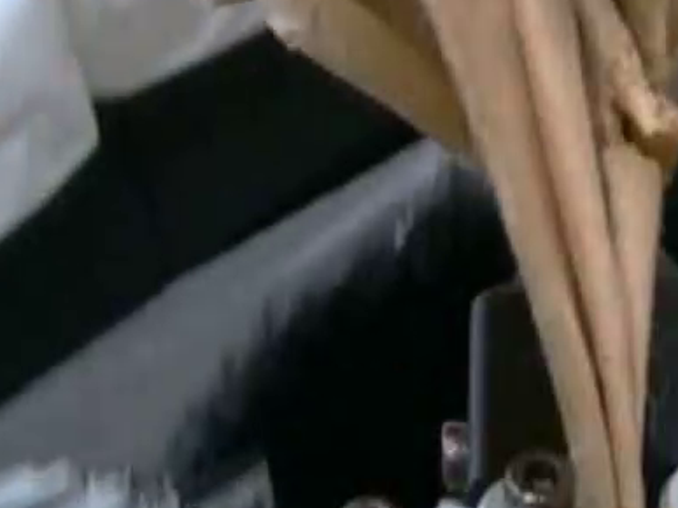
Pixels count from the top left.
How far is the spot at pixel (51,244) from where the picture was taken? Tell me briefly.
The distance from the camera to the spot at pixel (51,244) is 62.7 cm.
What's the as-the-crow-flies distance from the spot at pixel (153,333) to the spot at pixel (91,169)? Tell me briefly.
distance from the spot at pixel (153,333) to the spot at pixel (91,169) is roughly 10.8 cm
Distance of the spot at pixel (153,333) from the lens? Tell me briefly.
The depth of the spot at pixel (153,333) is 68.3 cm.
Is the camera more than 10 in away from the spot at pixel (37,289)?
yes
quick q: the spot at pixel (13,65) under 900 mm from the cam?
yes
